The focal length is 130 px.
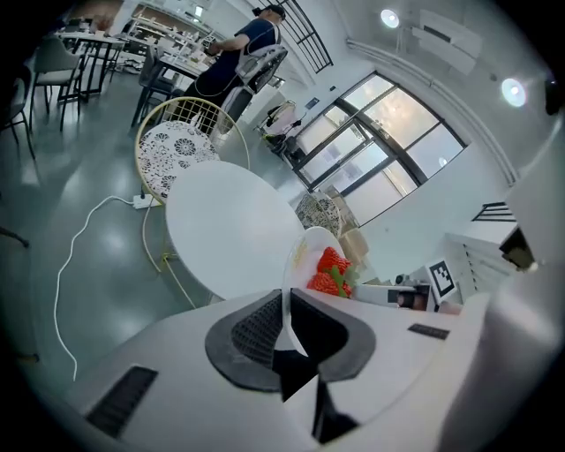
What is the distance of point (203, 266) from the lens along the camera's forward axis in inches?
8.02

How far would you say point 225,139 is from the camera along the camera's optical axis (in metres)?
2.319

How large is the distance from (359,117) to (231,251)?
4.719 m

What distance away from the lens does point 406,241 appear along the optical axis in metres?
2.478

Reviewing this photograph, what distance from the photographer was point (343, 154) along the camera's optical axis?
3374 mm

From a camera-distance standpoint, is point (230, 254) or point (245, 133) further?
point (245, 133)

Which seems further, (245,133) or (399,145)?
(245,133)

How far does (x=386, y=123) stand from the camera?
2563mm

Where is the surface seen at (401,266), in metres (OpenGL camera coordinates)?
(2.796, -0.974, -2.540)

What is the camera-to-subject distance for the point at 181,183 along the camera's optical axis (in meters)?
0.251

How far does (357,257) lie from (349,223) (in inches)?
43.69

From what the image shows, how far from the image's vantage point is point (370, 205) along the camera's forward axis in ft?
10.240

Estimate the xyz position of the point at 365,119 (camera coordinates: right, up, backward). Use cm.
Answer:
(227.9, 301.0, -285.9)

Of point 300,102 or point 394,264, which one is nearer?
point 394,264

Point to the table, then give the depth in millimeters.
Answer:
[231, 227], 305 millimeters

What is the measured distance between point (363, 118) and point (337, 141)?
103.8 centimetres

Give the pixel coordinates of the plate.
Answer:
[301, 264]

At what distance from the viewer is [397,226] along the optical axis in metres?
2.603

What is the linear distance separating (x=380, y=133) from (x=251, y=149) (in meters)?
3.431
